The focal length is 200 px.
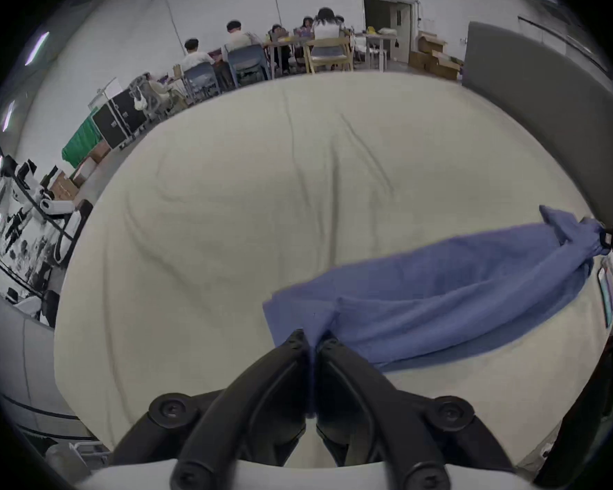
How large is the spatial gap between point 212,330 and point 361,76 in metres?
1.100

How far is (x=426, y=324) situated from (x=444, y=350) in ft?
0.189

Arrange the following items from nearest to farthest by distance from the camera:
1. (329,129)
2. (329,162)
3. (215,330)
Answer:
(215,330), (329,162), (329,129)

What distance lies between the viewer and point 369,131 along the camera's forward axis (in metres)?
0.372

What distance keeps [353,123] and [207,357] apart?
1.696 ft

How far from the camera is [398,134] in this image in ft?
1.168

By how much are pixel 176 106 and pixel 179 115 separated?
9.602ft

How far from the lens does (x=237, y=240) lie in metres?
0.265

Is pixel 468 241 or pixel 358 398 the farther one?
pixel 468 241

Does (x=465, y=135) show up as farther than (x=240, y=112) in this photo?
No

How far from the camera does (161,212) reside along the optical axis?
33.7 centimetres

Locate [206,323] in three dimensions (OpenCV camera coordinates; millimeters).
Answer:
(-123, 95, 208)

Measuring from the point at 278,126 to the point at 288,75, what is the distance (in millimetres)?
3703

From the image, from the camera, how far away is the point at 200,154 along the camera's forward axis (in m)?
0.435

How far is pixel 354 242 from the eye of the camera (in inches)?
9.26

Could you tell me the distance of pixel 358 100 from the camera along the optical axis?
483 mm

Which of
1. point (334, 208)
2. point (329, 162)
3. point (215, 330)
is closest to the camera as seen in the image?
point (215, 330)

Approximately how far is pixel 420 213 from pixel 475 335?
0.175 meters

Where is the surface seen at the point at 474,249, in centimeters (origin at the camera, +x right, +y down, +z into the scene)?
(17.4, 0.4, 15.5)

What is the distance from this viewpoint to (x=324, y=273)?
21.6 cm

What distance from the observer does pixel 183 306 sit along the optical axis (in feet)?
0.732

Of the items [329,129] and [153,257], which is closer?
[153,257]

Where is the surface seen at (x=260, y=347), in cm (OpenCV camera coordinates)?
(-4.9, 10.8, 18.7)
